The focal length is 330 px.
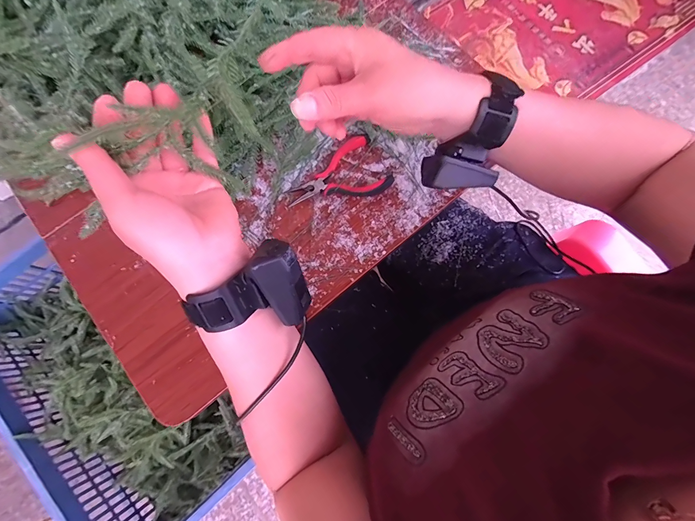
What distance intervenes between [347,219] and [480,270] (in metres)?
0.188

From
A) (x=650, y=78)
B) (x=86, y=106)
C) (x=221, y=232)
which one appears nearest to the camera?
(x=221, y=232)

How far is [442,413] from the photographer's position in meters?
0.237

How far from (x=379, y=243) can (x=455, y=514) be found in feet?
0.850

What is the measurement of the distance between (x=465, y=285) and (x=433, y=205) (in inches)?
4.67

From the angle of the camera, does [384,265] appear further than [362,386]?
Yes

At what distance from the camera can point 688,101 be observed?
0.966 meters

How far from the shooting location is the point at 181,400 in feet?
1.163

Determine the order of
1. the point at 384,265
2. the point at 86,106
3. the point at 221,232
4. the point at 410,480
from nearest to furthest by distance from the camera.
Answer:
the point at 410,480, the point at 221,232, the point at 86,106, the point at 384,265

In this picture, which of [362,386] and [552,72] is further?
[552,72]

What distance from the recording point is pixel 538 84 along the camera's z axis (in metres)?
0.994

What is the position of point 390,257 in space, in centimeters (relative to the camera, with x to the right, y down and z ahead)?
(6.6, -0.5, 50.4)

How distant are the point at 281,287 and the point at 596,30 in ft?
4.518

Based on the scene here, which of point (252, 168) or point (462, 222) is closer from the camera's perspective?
point (252, 168)

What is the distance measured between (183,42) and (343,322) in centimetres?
39.0

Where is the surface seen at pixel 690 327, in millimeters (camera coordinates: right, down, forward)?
(191, 38, 184)

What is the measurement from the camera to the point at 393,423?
26.1cm

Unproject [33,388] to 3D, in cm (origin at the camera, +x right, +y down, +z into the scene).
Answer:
(-58.9, 24.0, 62.0)

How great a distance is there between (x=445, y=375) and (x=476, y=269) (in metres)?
0.205

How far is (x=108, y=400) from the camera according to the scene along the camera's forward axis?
1.674 ft

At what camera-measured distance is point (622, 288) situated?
0.240 m

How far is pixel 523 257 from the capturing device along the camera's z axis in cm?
42.3

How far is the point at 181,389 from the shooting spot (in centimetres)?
35.9
